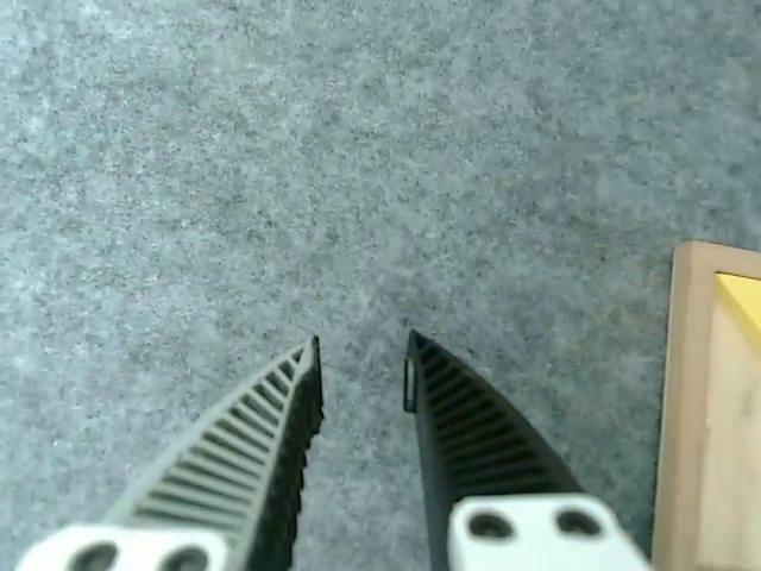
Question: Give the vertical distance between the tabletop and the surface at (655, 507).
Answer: 0 mm

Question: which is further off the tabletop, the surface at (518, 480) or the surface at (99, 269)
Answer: The surface at (518, 480)

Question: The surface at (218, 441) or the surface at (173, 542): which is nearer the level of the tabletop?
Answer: The surface at (218, 441)

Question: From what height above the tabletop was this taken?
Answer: 185 mm

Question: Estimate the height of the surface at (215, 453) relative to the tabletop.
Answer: 90 mm

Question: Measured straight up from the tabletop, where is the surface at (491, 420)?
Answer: 84 mm

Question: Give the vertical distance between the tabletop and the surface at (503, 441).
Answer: 90 mm

